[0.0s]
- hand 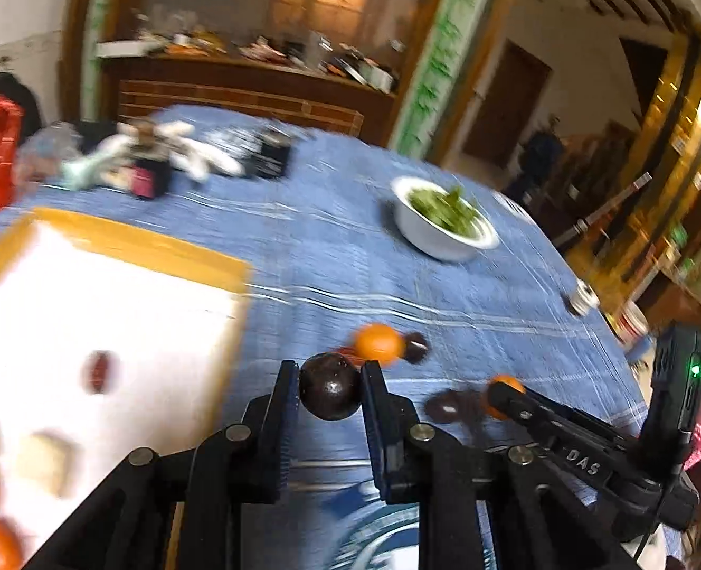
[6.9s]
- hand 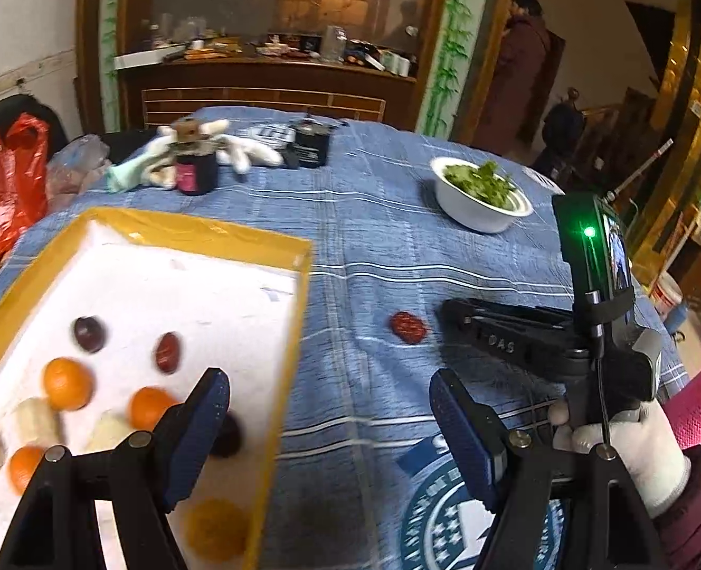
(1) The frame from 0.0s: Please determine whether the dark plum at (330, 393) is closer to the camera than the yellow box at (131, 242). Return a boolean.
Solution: True
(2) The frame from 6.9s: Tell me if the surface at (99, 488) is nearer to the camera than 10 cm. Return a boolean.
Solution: True
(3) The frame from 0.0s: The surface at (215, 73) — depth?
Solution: Roughly 88.8 cm
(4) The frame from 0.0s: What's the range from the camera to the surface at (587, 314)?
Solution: Roughly 43.8 cm
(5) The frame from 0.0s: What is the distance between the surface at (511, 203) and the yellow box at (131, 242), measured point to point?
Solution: Roughly 76.8 cm
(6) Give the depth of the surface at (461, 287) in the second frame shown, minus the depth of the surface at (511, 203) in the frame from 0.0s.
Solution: -40.0 cm
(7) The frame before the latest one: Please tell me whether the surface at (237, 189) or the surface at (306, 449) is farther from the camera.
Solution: The surface at (237, 189)
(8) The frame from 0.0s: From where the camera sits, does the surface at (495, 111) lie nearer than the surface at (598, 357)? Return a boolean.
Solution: False
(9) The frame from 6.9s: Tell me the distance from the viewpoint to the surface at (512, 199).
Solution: Roughly 41.4 cm
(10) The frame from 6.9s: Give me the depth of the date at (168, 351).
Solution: Roughly 18.1 cm
